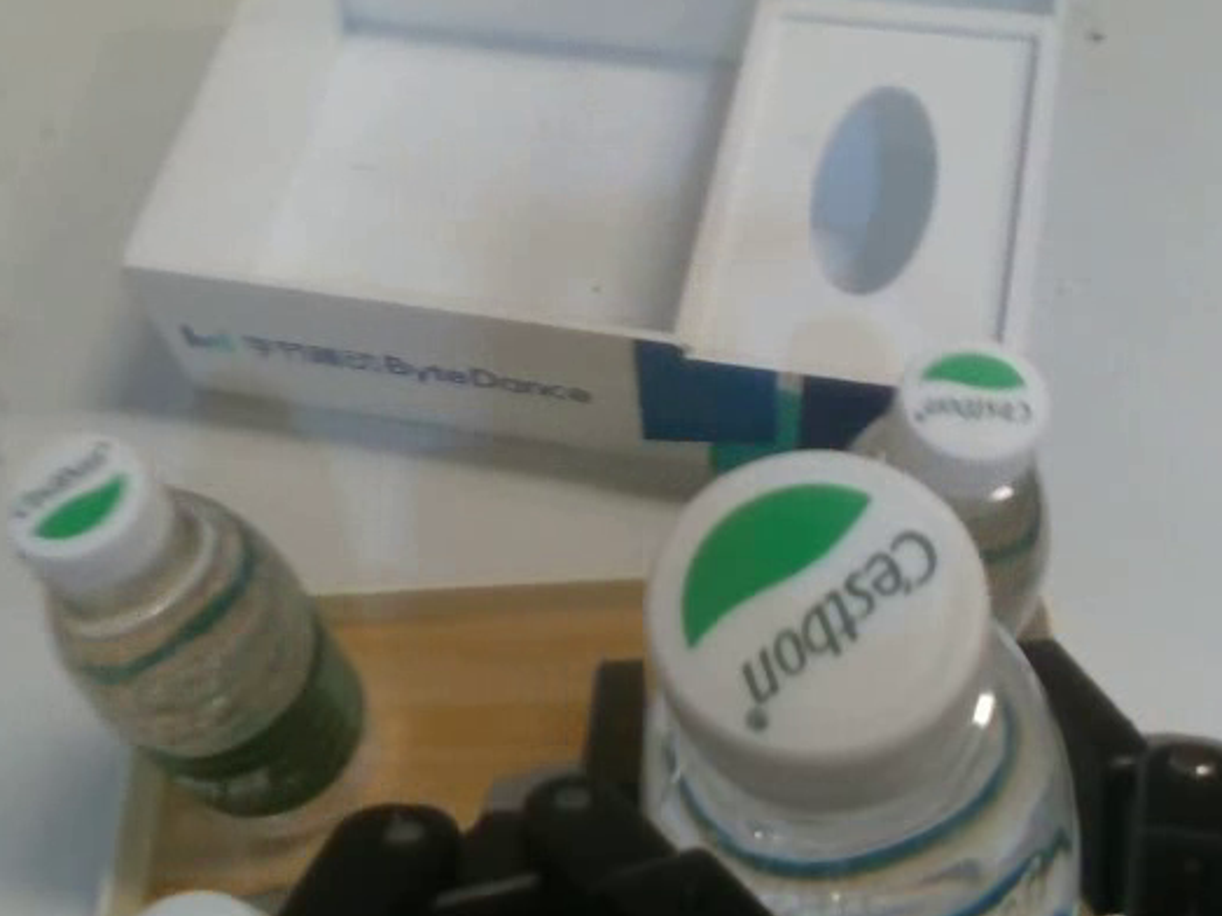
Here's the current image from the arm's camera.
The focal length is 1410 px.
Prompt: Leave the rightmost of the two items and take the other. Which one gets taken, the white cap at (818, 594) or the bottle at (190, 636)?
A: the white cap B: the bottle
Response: B

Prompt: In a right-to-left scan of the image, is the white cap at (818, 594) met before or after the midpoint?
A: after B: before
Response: B

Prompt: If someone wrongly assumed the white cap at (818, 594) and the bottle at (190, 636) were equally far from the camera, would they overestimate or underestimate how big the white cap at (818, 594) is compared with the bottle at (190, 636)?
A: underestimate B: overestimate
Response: B

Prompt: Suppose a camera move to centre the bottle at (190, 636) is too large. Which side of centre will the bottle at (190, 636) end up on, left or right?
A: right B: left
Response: A

